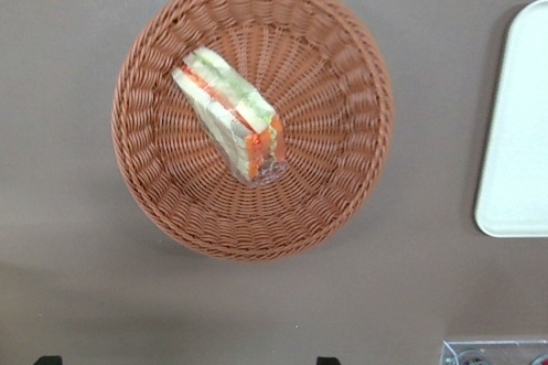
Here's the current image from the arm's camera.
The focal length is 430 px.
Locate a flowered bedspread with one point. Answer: not found
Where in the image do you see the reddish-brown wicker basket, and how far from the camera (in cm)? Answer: (332, 165), 49.8 centimeters
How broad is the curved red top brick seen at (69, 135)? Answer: not visible
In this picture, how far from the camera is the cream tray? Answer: 49.0 centimeters
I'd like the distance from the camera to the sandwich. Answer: 38.0 centimeters
